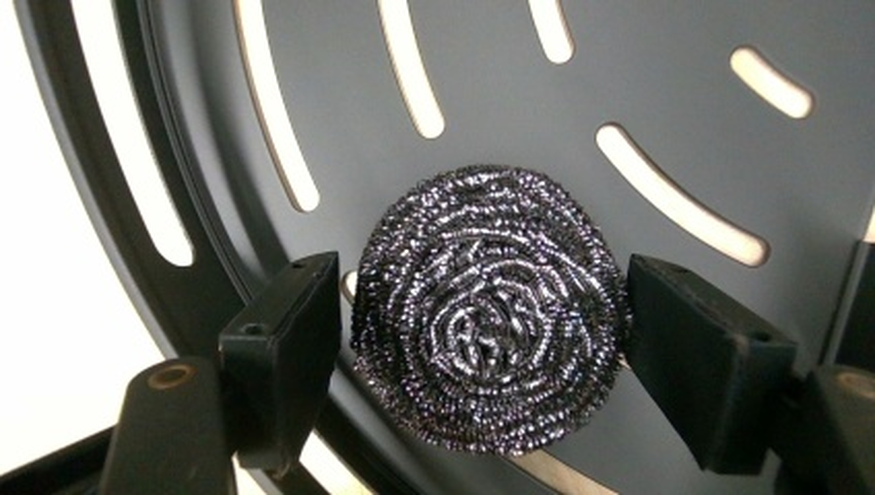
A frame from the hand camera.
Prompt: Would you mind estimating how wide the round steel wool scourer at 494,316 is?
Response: Approximately 4.7cm.

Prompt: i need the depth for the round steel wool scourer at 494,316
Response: Approximately 7.2cm.

